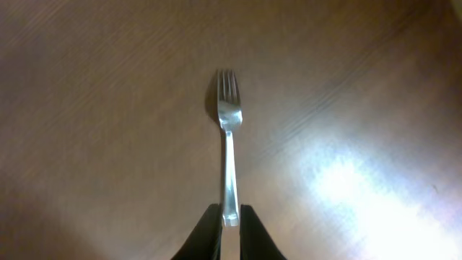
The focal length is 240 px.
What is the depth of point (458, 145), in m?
0.350
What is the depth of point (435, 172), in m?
0.349
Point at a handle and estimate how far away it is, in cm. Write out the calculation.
Pixel: (232, 206)
Endpoints: (231, 132), (231, 225)
Size in the image = 225 − 132 = 93 px
Physical size ≈ 12.0 cm
Depth = focal length × physical size / size in the image = 240 × 12.0 / 93 = 31.0 cm
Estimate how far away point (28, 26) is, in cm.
22.5
